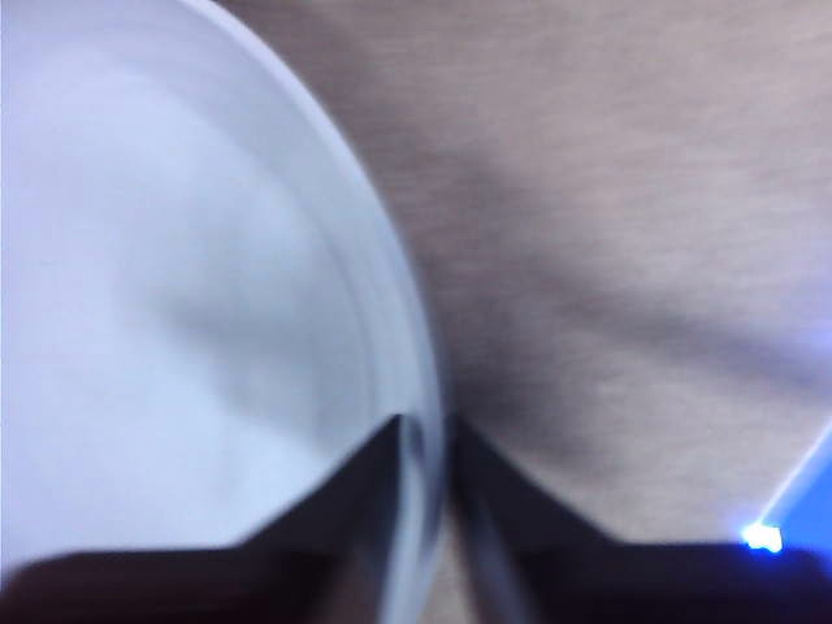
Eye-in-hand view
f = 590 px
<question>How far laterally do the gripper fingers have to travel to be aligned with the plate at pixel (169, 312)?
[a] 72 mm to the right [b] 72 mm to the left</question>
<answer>b</answer>
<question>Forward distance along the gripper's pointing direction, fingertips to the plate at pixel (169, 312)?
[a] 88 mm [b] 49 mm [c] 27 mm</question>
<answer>b</answer>
